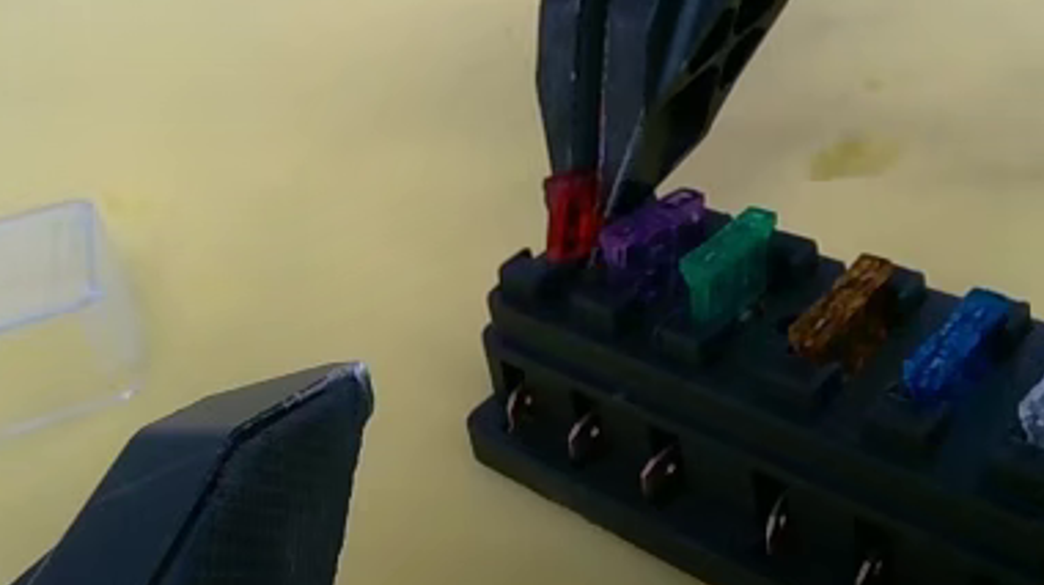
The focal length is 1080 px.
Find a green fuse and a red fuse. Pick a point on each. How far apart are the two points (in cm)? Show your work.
Green fuse: pixel (723, 270), depth ≈ 15.2 cm
Red fuse: pixel (570, 190), depth ≈ 16.6 cm
Offset in the image plane ≈ 2.6 cm
Depth offset = 16.6 − 15.2 = 1.4 cm
Distance = √(offset in the image plane² + depth offset²) = √(2.6² + 1.4²) = 3.0 cm
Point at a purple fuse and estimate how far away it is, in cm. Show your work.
Location: (644, 245)
Opposite edges: (612, 271), (705, 224)
Size in the image = √((705 − 612)² + (271 − 224)²) = 104 px
True size ≈ 1.6 cm
Distance = focal length × true size ÷ size in the image = 1080 × 1.6 ÷ 104 = 16.6 cm
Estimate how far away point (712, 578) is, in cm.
15.6
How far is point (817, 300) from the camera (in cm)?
15.4
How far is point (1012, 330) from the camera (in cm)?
14.6
